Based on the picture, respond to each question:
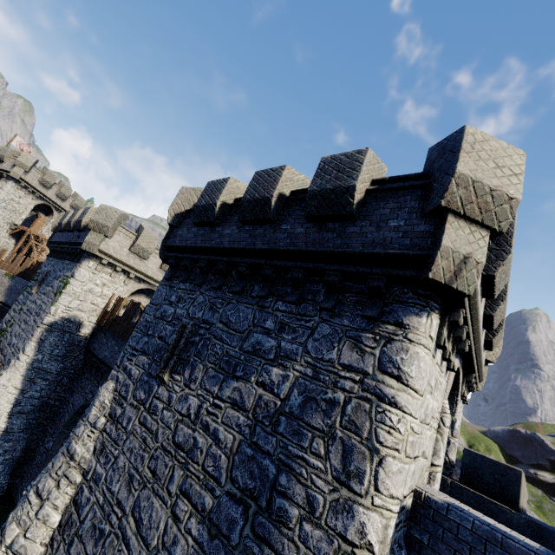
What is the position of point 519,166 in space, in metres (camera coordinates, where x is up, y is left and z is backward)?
(2.12, -4.59, -5.27)

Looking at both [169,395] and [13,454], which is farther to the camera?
[13,454]

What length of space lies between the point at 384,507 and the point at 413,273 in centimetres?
384

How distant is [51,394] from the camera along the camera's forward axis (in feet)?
56.2

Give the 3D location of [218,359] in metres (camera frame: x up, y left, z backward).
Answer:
(-2.20, 1.60, -7.46)

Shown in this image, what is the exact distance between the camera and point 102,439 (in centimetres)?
852

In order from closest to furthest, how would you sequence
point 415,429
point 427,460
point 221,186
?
point 415,429 → point 427,460 → point 221,186

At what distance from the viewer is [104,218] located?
58.6 ft

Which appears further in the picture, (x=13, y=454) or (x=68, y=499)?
(x=13, y=454)

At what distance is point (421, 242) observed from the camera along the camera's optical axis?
5324 mm

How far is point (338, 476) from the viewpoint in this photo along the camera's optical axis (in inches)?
185

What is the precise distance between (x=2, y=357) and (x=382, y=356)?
76.8 ft

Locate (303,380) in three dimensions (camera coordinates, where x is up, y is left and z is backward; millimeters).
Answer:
(-2164, -557, -5844)

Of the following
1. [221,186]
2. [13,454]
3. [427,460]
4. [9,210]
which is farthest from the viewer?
[9,210]

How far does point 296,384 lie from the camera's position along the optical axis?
589 centimetres

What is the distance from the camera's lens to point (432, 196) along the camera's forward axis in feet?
17.9

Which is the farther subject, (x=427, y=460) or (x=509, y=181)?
(x=427, y=460)

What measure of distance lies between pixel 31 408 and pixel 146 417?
1397 centimetres

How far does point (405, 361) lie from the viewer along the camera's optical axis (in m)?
5.01

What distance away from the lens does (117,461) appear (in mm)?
7719

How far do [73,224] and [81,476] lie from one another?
728 inches

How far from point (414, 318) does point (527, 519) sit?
632 cm

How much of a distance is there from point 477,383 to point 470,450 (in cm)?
379
